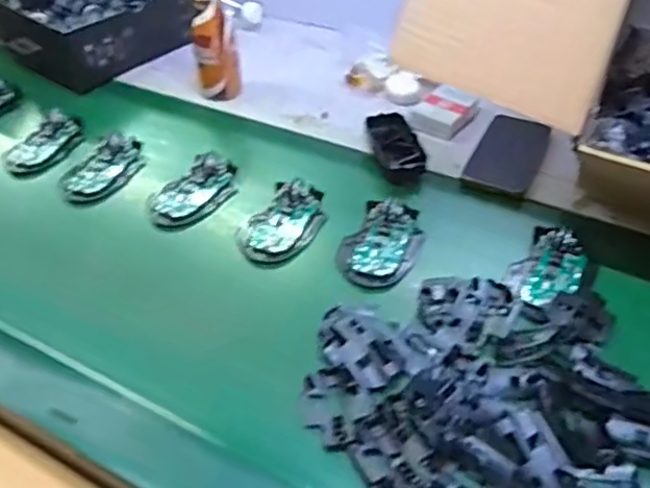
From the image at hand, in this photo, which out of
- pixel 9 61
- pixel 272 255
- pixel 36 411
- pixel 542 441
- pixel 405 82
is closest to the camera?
pixel 542 441

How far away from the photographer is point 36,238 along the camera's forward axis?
0.725 metres

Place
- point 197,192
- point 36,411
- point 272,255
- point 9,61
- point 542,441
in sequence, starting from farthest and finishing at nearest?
point 9,61
point 197,192
point 272,255
point 36,411
point 542,441

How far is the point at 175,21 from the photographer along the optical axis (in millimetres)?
906

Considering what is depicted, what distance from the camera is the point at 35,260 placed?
722 mm

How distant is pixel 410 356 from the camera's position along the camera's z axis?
1.680ft

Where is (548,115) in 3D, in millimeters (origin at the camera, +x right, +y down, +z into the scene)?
(189, -109, 520)

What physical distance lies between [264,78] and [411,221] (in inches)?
14.74

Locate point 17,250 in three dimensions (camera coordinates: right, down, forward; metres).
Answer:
(-0.369, 0.008, 0.735)

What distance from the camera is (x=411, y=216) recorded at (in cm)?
63.9

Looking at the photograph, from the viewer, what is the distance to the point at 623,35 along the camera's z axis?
0.620m

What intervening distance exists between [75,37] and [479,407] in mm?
706

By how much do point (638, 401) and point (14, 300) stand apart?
66.8cm

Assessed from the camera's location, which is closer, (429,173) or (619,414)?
(619,414)

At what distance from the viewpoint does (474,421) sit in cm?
46.0

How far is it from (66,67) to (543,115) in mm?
644

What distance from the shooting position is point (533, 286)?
570 millimetres

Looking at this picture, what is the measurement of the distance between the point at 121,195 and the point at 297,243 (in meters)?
0.224

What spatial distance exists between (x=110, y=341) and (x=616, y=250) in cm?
74.9

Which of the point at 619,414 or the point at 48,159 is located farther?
the point at 48,159

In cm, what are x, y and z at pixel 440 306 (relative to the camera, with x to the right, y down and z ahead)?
(10.4, 5.6, 55.2)

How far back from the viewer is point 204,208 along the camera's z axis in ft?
2.193

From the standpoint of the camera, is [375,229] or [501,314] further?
[375,229]
